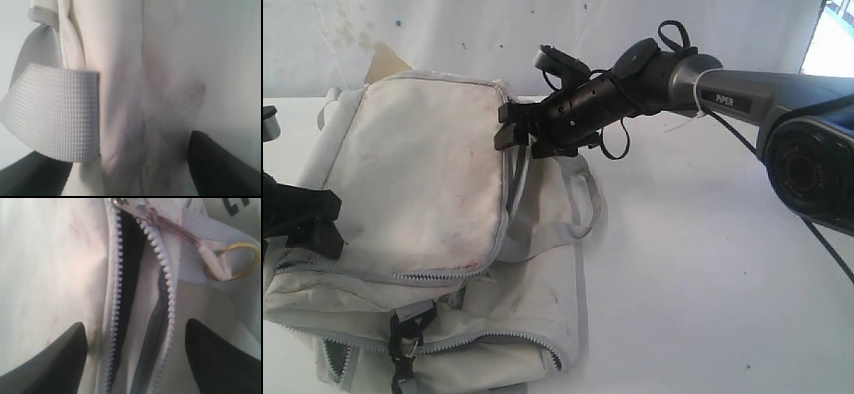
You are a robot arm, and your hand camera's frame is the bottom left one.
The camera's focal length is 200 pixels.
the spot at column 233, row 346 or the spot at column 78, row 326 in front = the spot at column 233, row 346
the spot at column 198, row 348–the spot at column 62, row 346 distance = 6.1 centimetres
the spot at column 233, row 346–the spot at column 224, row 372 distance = 1.7 centimetres
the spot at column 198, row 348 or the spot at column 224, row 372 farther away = the spot at column 198, row 348
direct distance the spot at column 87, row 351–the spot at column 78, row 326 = 1.5 centimetres
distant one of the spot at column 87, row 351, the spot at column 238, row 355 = the spot at column 87, row 351
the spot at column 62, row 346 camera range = 9.0 centimetres
